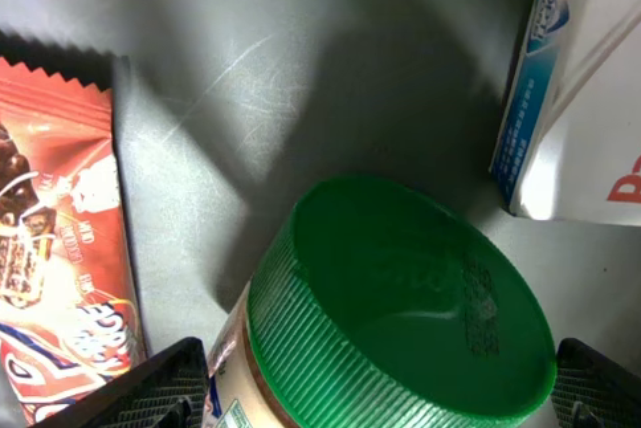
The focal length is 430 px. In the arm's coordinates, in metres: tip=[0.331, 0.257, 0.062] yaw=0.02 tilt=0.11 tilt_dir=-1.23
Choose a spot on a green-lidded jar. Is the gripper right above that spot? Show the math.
Green-lidded jar: pixel (392, 316)
Spot straight below the gripper: (367, 245)
Offset right in the picture ≈ 0.003 m
Offset up in the picture ≈ 0.021 m, ignoring height (the point only appears below the landing spot because of the viewpoint)
Picture right, in the arm's axes = (cos(yaw), sin(yaw)) = (cos(0.02), sin(0.02)) = (1.000, 0.020)
Picture up, in the arm's axes = (-sin(yaw), cos(yaw)) = (-0.020, 1.000)
Move = offset right × picture right + offset up × picture up = 0.003 × (1.000, 0.020) + 0.021 × (-0.020, 1.000) = (0.003, 0.021) m
New position = tip + move = (0.331, 0.257) + (0.003, 0.021) = (0.334, 0.278) m
Distance to move = √(0.003² + 0.021²) = 0.021 m
Lined up (within 0.02 m)? 0.021 ≥ 0.02, so no
